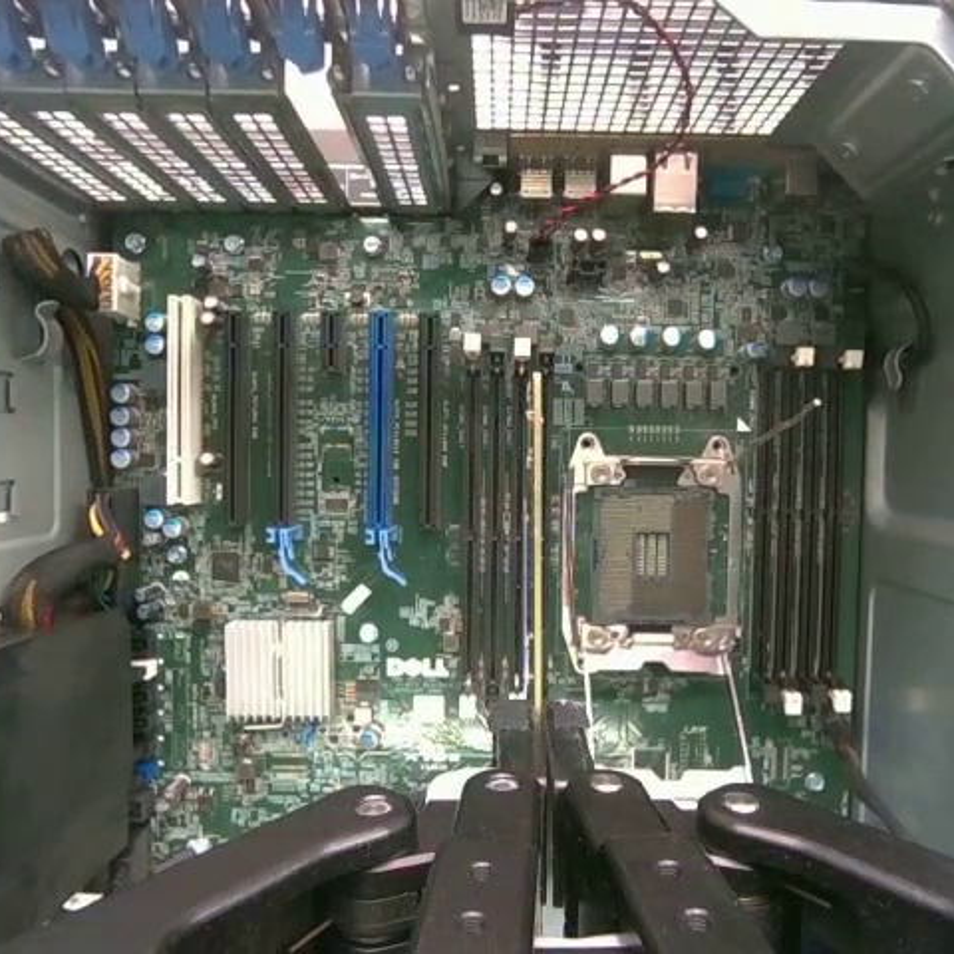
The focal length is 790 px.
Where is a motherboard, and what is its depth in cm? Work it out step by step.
Pixel: (477, 458)
Opposite edges: (145, 536), (858, 486)
Span in pixels = √((858 - 145)² + (536 - 486)²) = 715 px
True span ≈ 30.3 cm
Distance = focal length · true span / span in pixels = 790 · 30.3 / 715 = 33.5 cm
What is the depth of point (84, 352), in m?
0.31
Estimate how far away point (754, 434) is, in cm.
33.6
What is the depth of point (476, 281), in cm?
33.2
